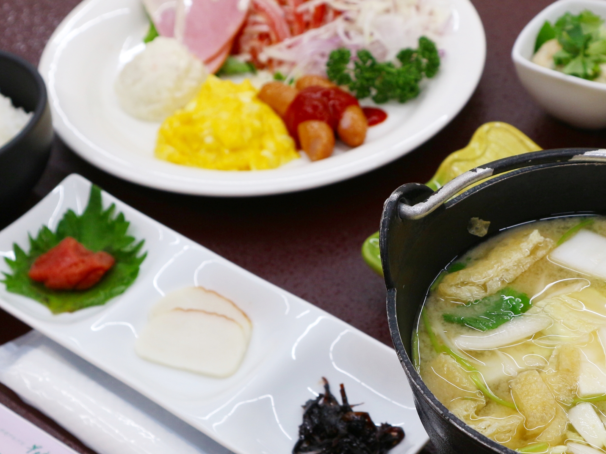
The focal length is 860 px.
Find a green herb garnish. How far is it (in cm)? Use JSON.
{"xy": [92, 240], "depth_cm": 41.5}
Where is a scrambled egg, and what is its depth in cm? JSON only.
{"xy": [225, 131], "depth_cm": 44.8}
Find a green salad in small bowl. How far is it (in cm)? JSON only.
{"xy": [595, 48], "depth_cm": 43.1}
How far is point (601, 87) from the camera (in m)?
0.411
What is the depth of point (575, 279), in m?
0.319
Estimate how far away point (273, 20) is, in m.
0.533
